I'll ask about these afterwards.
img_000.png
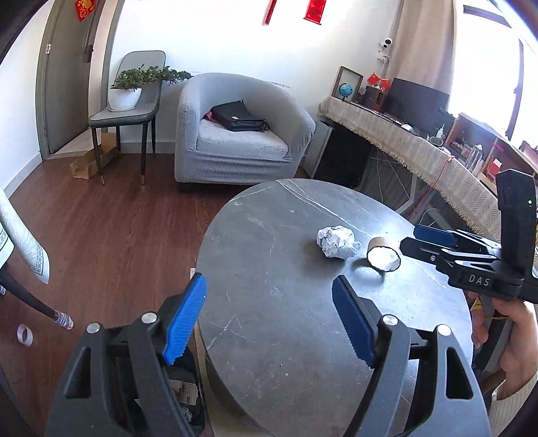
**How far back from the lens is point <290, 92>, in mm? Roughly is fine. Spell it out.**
One thousand four hundred four millimetres.

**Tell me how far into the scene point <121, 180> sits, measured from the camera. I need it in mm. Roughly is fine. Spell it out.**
One thousand seventy-one millimetres.

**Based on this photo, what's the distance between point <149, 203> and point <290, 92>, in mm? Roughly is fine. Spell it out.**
One thousand two hundred seventy-eight millimetres.

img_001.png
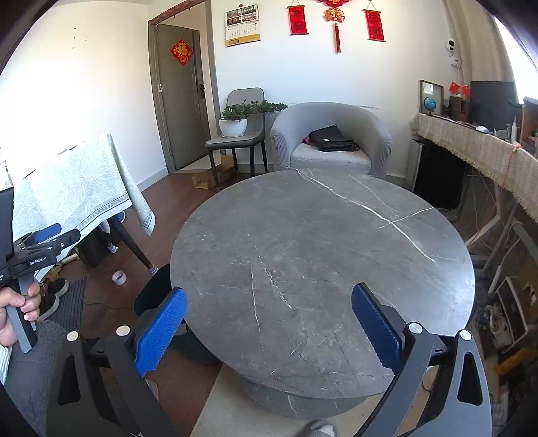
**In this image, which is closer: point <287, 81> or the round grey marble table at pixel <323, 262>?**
The round grey marble table at pixel <323, 262>.

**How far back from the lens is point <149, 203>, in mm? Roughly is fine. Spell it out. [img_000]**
Nine hundred eighty-seven millimetres.

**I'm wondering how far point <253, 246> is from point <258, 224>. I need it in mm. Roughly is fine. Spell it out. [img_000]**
Forty-one millimetres.

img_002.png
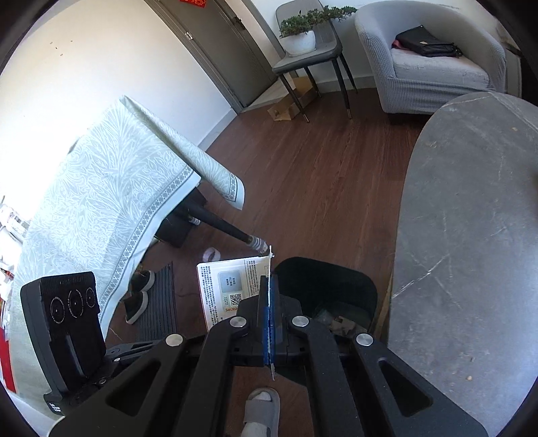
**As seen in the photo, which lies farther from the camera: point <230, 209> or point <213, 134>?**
Point <213, 134>.

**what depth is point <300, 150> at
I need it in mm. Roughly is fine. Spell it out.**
One thousand eighty-four millimetres.

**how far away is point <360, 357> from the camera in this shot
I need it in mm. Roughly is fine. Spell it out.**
Fifty-seven millimetres.

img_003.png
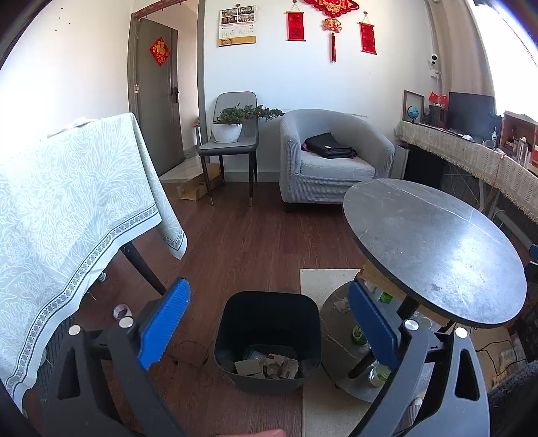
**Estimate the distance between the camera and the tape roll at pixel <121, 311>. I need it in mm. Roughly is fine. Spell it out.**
Six hundred sixty-one millimetres.

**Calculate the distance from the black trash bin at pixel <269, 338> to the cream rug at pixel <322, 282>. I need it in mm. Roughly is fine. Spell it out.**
Three hundred seventy-one millimetres.

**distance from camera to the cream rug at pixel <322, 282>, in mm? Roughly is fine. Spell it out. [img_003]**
Eight hundred sixty-two millimetres.

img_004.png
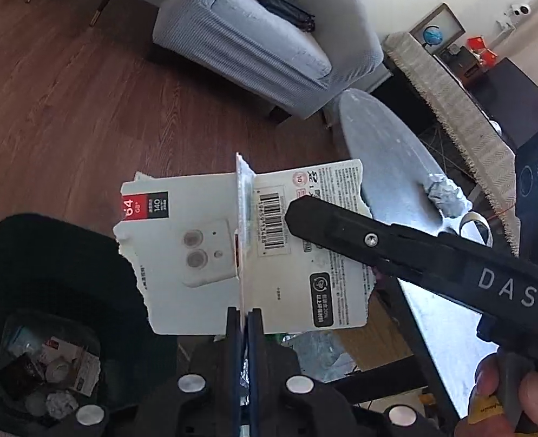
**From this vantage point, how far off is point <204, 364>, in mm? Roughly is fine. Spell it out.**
Eighty-nine millimetres.

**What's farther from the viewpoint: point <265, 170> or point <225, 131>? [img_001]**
Point <265, 170>.

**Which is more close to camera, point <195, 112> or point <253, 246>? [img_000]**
Point <253, 246>.

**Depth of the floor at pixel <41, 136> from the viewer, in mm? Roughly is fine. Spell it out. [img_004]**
Six hundred eighteen millimetres.

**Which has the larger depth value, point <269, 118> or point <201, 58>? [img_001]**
Point <201, 58>.

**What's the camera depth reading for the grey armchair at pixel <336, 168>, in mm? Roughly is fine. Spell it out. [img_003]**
One thousand one hundred thirty millimetres.

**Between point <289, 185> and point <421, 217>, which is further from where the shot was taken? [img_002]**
Point <289, 185>.

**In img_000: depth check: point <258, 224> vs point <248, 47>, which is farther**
Point <248, 47>.

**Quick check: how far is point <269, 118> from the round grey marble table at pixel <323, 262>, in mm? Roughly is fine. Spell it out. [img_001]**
One thousand six hundred twenty-six millimetres.

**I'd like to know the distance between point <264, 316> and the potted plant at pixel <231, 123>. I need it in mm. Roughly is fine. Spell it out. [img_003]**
One thousand two hundred millimetres.

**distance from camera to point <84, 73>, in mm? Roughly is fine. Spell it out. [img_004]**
Seven hundred ninety-nine millimetres.

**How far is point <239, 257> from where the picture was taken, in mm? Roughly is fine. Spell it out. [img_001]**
Two hundred sixty millimetres.

